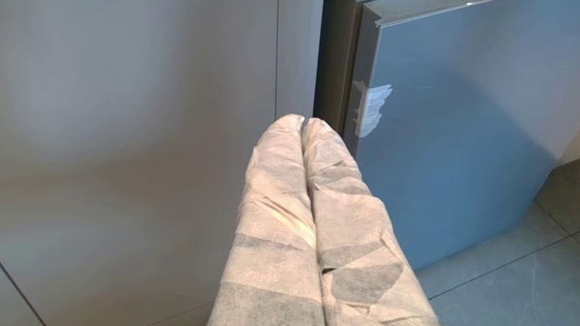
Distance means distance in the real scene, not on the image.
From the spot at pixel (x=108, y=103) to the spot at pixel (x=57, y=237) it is 241 mm.
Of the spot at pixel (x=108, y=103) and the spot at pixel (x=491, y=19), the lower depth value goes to the spot at pixel (x=108, y=103).
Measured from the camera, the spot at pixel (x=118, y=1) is 501 mm away.
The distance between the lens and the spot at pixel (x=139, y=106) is 601 mm.
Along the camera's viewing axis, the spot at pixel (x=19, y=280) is 702 mm out.
